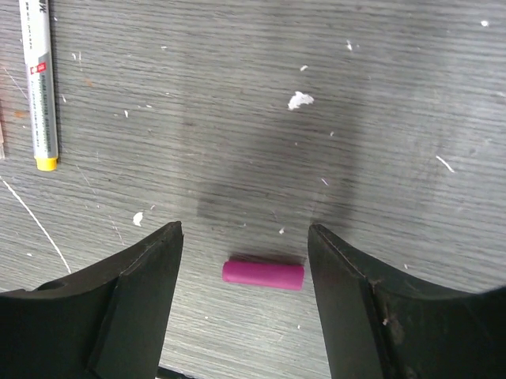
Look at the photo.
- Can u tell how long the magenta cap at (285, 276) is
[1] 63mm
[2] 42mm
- [2] 42mm
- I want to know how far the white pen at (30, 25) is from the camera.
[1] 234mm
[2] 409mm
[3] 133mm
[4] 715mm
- [3] 133mm
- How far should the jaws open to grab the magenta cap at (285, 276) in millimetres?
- 12mm.
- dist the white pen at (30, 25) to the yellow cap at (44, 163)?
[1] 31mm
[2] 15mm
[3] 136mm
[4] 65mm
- [4] 65mm
